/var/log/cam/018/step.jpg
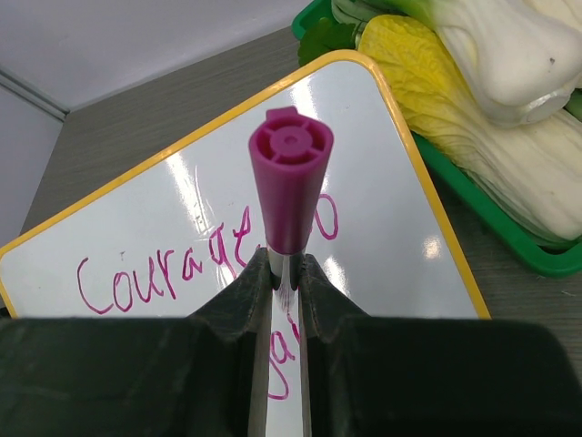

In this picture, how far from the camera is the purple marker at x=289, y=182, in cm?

The purple marker at x=289, y=182 sits about 6.2 cm away.

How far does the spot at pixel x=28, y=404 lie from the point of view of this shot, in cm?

Somewhere near 3.0 cm.

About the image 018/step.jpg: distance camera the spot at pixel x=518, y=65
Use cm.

18.1 cm from the camera.

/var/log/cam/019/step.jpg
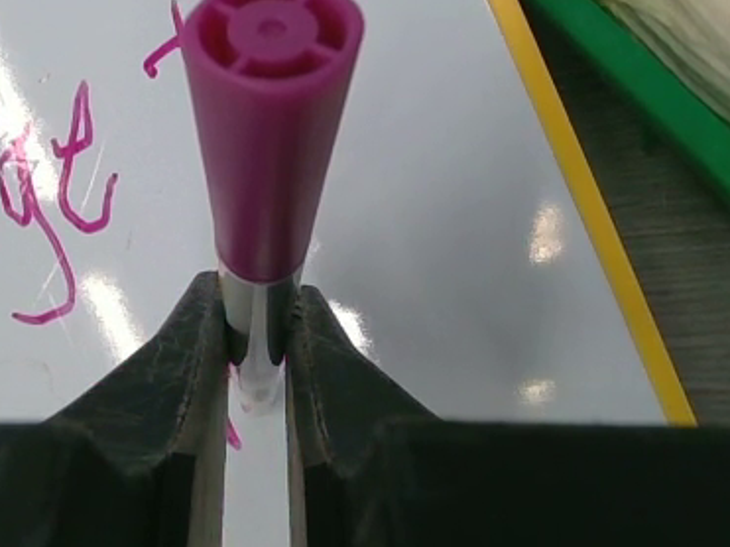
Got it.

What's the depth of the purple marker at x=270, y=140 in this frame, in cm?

I'd estimate 6.2 cm.

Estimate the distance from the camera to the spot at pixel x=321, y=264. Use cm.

It's roughly 19.1 cm from the lens.

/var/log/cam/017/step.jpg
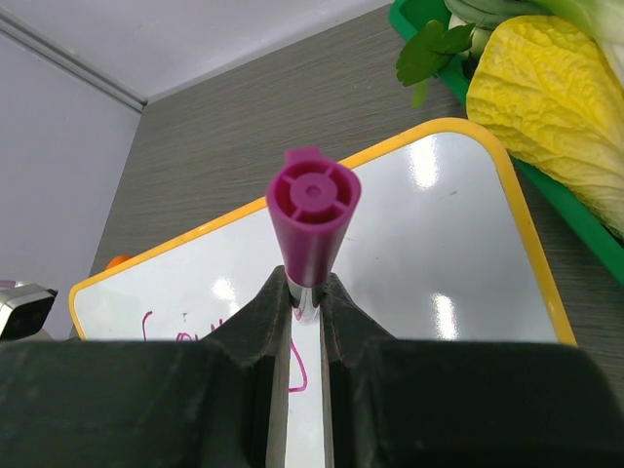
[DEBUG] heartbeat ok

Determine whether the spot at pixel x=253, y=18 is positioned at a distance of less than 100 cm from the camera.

yes

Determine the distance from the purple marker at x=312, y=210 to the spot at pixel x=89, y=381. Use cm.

Straight line: 3.7 cm.

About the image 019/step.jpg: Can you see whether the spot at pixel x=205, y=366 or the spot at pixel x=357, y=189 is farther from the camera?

I think the spot at pixel x=357, y=189.

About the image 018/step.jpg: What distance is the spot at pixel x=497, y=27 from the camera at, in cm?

It's about 19.3 cm away.

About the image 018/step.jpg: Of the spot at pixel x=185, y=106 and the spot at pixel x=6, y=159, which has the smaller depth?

It's the spot at pixel x=185, y=106.

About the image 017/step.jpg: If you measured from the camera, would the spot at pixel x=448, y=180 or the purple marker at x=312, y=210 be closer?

The purple marker at x=312, y=210 is closer.

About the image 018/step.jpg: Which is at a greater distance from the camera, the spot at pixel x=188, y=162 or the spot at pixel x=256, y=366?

The spot at pixel x=188, y=162 sits farther back.

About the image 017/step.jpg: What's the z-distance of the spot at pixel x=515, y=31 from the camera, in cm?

The depth is 20.2 cm.

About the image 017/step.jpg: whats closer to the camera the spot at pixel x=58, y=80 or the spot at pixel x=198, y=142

The spot at pixel x=198, y=142 is nearer.

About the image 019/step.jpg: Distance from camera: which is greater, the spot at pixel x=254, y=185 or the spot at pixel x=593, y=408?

The spot at pixel x=593, y=408 is further.

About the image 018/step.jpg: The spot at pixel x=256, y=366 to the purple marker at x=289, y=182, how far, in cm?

Estimated: 3.7 cm.

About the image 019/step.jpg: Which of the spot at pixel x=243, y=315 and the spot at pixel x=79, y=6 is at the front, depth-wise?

The spot at pixel x=243, y=315 is closest.

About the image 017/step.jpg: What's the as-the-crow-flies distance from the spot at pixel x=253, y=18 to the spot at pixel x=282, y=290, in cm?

I get 55.6 cm.

